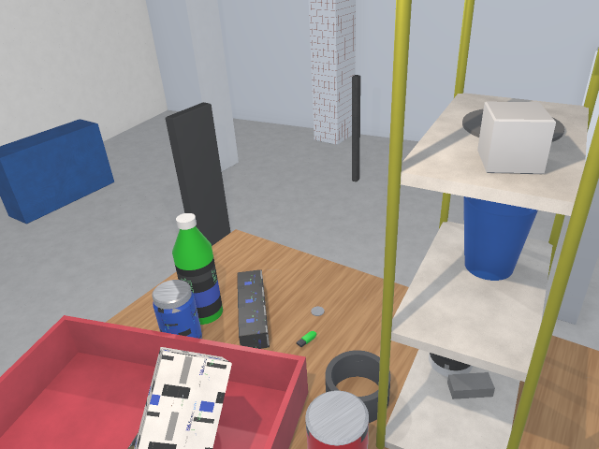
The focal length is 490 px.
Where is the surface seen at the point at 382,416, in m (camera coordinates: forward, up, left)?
(0.608, -0.242, -0.105)

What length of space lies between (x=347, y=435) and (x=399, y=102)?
36.7 centimetres

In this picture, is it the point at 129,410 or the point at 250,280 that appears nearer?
the point at 129,410

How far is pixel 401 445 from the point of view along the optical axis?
0.63 m

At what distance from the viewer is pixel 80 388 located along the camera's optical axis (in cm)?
76.5

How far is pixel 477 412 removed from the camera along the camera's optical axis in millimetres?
666

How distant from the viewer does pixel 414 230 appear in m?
2.53

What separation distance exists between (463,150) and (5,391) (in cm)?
68.1

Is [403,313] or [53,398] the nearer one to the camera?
[403,313]

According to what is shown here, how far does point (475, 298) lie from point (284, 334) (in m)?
0.37

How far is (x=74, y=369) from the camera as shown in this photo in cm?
80.0

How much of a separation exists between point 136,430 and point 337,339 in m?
0.33

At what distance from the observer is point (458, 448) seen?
622 mm

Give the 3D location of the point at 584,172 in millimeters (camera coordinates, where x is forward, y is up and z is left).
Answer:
(355, 39, -215)

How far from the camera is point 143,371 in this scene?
30.91 inches

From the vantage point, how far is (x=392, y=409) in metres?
0.69

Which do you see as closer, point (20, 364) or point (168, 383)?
point (168, 383)
